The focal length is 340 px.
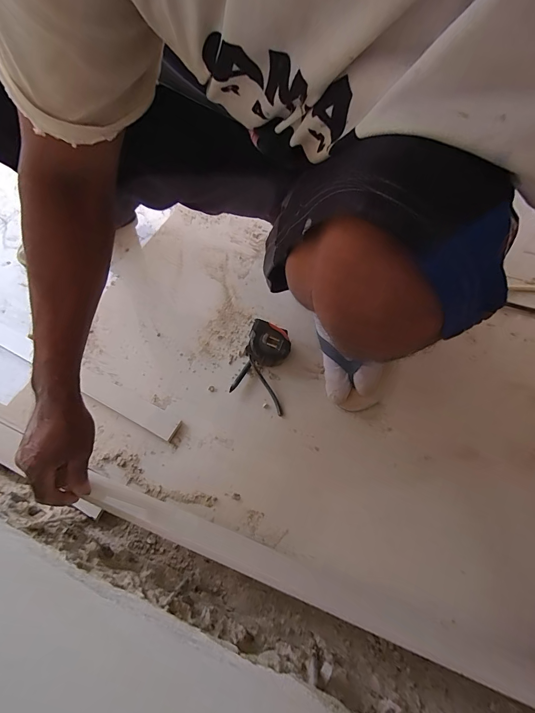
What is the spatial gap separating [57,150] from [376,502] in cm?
54.9

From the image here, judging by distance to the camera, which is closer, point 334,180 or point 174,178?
point 334,180

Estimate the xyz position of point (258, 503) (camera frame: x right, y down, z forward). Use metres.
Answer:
(-0.013, 0.203, 0.476)

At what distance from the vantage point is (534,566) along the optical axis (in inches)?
17.67

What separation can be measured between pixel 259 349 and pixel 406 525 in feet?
1.065

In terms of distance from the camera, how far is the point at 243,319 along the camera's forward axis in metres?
0.628

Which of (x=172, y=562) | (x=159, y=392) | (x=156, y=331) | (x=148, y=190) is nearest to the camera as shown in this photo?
(x=148, y=190)

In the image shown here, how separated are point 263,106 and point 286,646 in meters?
0.534

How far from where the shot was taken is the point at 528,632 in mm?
414

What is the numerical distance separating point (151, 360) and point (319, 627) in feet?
1.502

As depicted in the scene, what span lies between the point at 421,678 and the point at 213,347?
0.522m

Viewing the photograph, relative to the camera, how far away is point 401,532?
46.4 cm

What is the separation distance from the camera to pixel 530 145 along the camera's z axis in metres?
0.142

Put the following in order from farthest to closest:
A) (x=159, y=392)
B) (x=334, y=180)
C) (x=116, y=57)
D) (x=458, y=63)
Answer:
1. (x=159, y=392)
2. (x=116, y=57)
3. (x=334, y=180)
4. (x=458, y=63)

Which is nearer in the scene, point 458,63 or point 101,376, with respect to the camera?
point 458,63

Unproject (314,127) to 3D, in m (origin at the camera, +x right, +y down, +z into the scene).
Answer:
(0.030, -0.147, 0.221)

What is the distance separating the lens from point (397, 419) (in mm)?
525

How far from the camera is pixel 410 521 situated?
0.470 m

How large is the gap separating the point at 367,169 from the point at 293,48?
0.278ft

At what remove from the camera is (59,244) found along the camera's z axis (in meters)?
0.356

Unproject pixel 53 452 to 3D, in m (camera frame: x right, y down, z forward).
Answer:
(-0.241, 0.108, 0.387)

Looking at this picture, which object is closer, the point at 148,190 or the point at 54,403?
the point at 54,403

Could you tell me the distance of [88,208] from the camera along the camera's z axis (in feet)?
1.186
